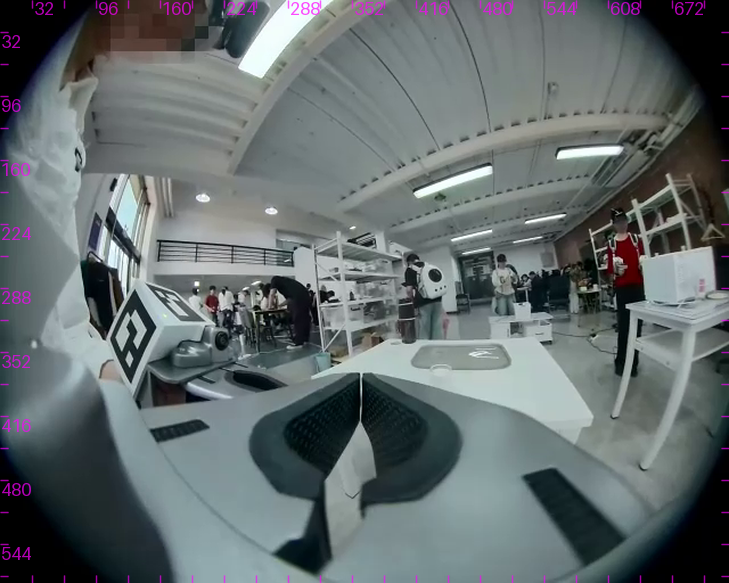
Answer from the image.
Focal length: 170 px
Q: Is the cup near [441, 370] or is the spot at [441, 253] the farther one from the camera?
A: the spot at [441, 253]
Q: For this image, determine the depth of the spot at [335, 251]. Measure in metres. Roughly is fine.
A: 2.7m
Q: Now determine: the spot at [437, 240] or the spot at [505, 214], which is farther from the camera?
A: the spot at [437, 240]
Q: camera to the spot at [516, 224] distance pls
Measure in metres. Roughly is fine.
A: 4.2m
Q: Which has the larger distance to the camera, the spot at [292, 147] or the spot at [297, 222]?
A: the spot at [297, 222]
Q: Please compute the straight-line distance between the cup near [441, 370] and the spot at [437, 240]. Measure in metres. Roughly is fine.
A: 5.8m
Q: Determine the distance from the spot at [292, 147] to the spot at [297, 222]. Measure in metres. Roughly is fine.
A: 7.0m
